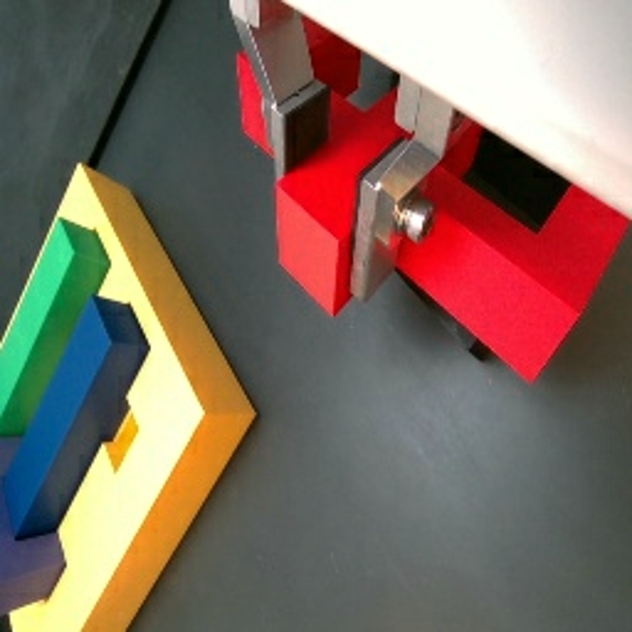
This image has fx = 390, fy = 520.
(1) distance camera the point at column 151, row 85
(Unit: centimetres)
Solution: Looks like 38.8 cm.
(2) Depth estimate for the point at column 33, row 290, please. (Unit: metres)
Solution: Approximately 0.293 m.
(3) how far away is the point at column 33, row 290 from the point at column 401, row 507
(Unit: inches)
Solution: 11.4 in
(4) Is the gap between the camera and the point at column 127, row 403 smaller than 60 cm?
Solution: Yes.
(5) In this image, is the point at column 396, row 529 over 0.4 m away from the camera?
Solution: No.
